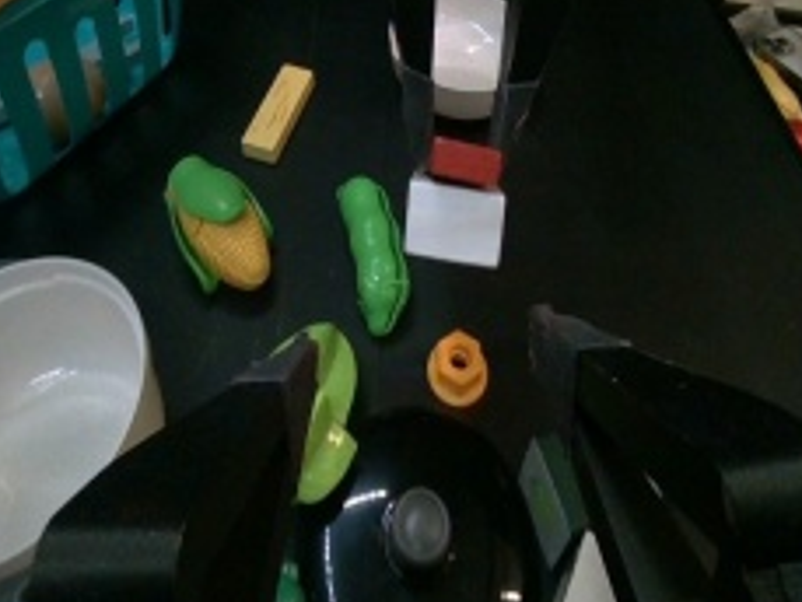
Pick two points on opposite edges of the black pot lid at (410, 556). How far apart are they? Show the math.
True size: about 10.4 cm
Endpoints: (309, 556), (537, 556)
Apparent size = 537 - 309 = 228 px
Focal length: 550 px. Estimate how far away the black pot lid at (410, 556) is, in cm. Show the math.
Distance from the camera = focal length * true size / apparent size = 550 * 10.4 / 228 = 25.1 cm
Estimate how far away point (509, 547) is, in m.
0.251
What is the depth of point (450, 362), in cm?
30.5
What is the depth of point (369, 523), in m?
0.251
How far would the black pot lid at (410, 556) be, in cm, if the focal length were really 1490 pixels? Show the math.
Distance from the camera = focal length * true size / apparent size = 1490 * 10.4 / 228 = 68.0 cm
